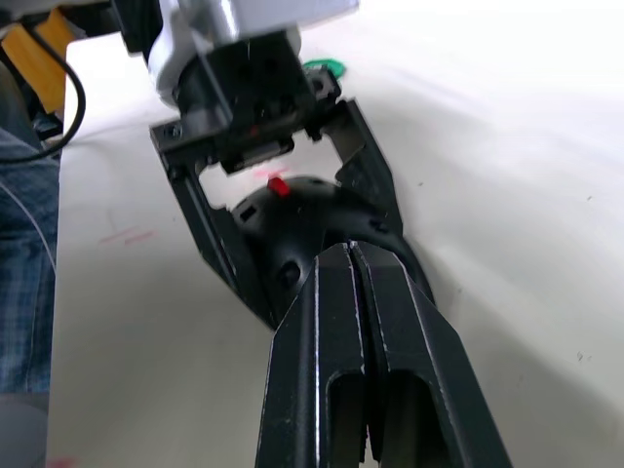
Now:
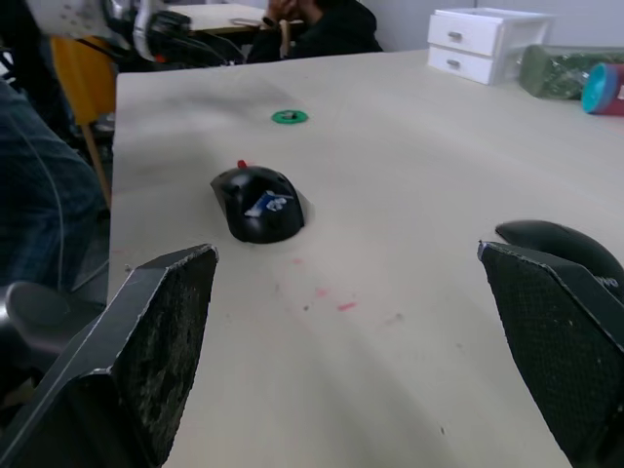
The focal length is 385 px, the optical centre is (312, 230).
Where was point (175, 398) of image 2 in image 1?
on the gripper
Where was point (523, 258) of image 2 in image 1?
on the gripper
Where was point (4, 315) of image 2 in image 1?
out of view
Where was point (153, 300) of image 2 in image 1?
on the gripper
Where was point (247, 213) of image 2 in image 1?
hidden
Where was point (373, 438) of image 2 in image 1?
out of view
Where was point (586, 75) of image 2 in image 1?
out of view
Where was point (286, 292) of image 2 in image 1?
out of view
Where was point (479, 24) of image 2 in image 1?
out of view
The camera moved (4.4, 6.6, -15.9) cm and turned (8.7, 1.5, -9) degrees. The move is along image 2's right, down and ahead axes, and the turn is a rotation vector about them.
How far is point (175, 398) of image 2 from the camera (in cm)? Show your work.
In image 1: it moves with the camera, so can't triangulate
Estimated depth ~ 7.3 cm
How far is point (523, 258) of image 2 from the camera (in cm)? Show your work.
In image 1: it moves with the camera, so can't triangulate
Estimated depth ~ 8.3 cm
